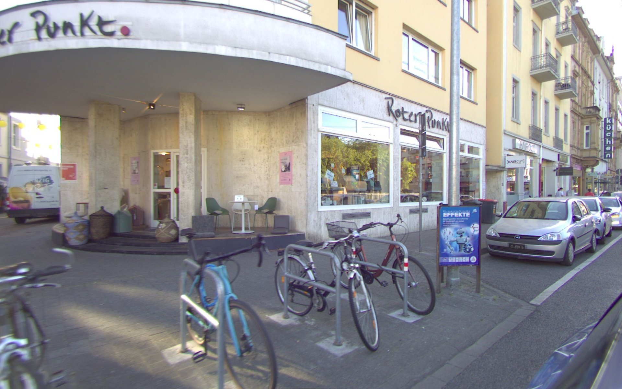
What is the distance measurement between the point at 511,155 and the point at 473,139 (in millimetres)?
4214

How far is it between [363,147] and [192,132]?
14.4 metres

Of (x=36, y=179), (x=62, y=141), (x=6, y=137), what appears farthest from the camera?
(x=6, y=137)

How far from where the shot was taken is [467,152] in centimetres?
1363

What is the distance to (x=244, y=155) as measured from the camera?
9.12m

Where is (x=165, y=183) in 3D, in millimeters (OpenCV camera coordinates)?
(-4132, -206, 9425)

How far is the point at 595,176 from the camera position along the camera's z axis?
1342 inches

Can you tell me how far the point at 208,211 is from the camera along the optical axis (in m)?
8.98

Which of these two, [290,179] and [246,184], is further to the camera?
[246,184]

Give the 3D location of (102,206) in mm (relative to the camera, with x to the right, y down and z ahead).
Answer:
(-5110, 390, 8053)

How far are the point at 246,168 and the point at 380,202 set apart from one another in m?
4.17

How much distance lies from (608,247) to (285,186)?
29.6ft

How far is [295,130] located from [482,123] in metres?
10.7

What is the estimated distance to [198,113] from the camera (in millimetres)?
9064

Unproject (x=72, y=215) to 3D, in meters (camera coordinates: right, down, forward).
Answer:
(-6.51, 0.66, 8.94)

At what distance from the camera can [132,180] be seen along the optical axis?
10.1 meters

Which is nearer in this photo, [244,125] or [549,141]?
[244,125]

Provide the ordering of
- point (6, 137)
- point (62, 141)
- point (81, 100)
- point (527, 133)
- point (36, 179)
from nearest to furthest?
1. point (81, 100)
2. point (62, 141)
3. point (36, 179)
4. point (527, 133)
5. point (6, 137)

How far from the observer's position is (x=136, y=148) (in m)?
9.96

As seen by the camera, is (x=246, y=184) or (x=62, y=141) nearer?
(x=246, y=184)

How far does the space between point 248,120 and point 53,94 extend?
473cm

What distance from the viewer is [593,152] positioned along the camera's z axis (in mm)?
29628

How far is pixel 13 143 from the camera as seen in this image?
2935 centimetres
